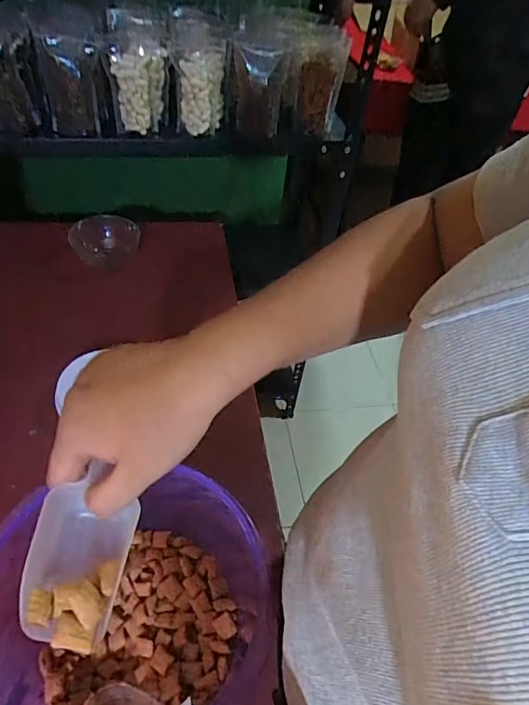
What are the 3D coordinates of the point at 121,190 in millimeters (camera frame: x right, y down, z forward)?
(-335, -376, 1091)

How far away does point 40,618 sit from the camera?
0.246 metres

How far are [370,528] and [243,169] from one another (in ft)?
3.150

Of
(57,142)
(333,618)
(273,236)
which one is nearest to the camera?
(333,618)

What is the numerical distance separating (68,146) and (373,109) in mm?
639

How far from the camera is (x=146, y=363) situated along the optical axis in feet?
0.899

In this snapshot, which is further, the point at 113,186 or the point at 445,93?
the point at 445,93

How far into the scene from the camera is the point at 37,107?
85.0cm

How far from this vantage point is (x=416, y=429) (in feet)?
0.631

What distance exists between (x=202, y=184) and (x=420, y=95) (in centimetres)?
83.5

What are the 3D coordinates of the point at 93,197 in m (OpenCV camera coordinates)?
(-0.403, -0.364, 1.102)

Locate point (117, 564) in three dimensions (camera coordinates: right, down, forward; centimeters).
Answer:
(-8.6, 12.4, 26.9)

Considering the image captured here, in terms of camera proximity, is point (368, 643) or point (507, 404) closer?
point (507, 404)

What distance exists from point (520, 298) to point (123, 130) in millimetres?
883

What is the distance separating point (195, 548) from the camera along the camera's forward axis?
1.546 feet

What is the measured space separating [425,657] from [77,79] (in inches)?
38.42

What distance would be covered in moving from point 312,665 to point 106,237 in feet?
2.596

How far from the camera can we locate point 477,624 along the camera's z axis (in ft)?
0.446

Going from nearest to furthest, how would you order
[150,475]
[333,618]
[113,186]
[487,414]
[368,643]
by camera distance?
[487,414], [368,643], [333,618], [150,475], [113,186]

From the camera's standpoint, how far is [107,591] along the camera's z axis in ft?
0.854

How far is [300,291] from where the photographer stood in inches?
12.38

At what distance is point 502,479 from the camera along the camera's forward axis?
14.7cm

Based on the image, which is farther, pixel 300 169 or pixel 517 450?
pixel 300 169
